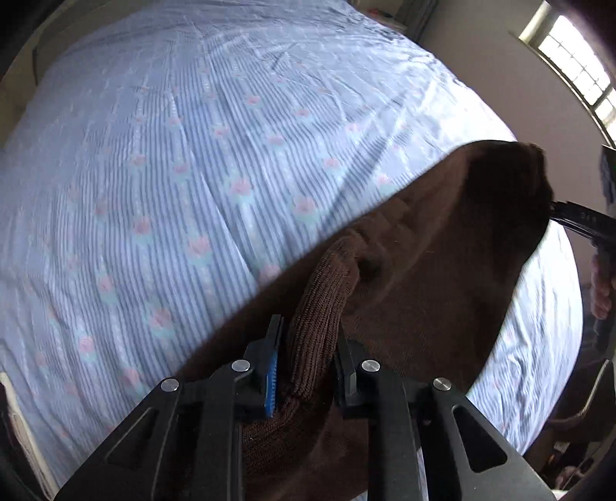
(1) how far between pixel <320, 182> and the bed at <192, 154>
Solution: Roughly 14.4 cm
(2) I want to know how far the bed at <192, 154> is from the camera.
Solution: Roughly 22.0 cm
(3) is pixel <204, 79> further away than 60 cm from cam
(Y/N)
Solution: N
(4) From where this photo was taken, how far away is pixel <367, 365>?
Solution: Roughly 7.6 cm
